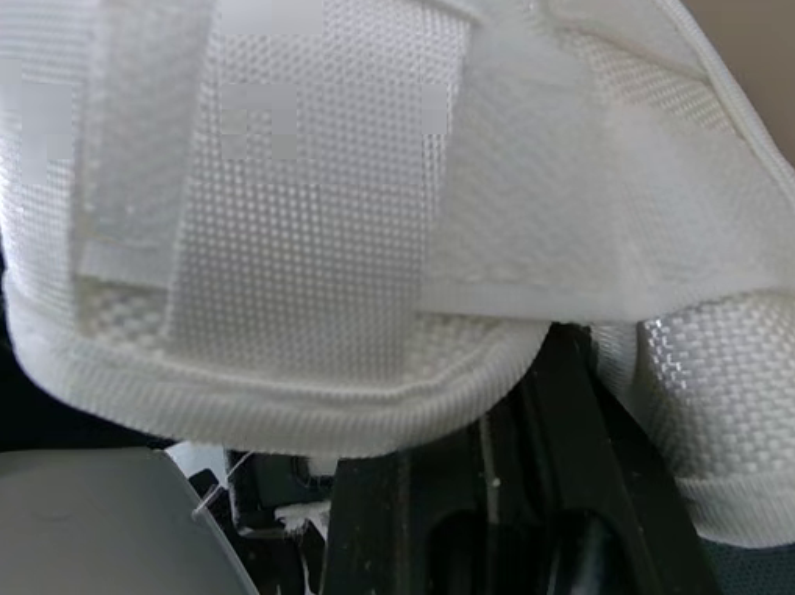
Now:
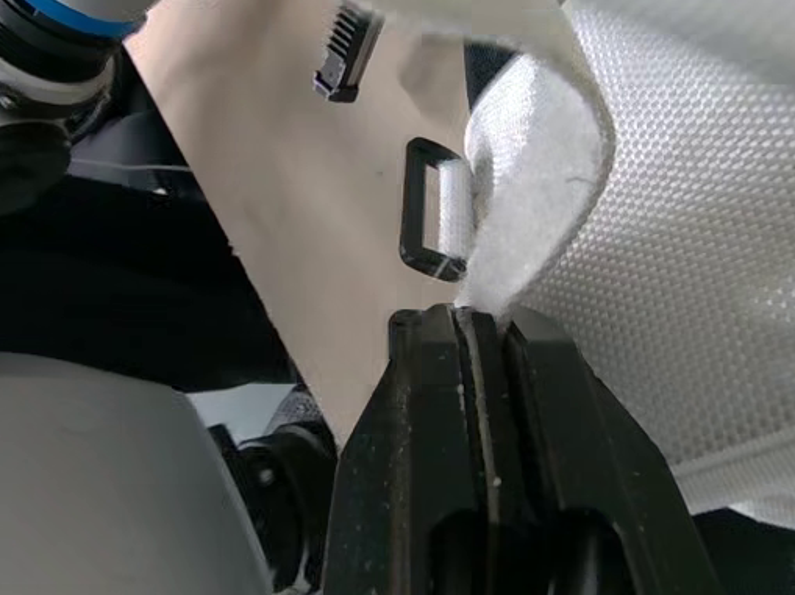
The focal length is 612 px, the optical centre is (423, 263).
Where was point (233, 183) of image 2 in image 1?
hidden
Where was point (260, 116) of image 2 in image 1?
hidden
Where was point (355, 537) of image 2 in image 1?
on the gripper
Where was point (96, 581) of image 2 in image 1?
out of view
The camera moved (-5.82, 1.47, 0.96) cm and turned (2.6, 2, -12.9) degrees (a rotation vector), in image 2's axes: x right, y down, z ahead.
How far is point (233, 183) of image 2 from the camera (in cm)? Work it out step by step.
In image 1: hidden, so can't triangulate
Depth by eye ≈ 29.0 cm
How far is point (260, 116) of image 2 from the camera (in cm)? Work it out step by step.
In image 1: hidden, so can't triangulate
Depth by eye ≈ 27.5 cm
